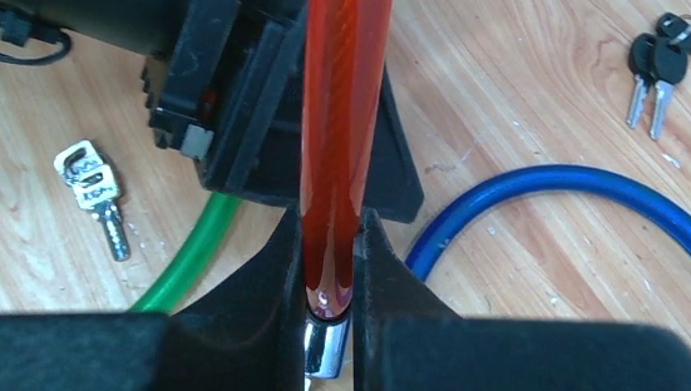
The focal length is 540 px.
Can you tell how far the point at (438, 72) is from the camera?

0.266m

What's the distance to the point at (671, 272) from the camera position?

0.246m

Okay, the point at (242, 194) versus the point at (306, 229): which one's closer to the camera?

the point at (306, 229)

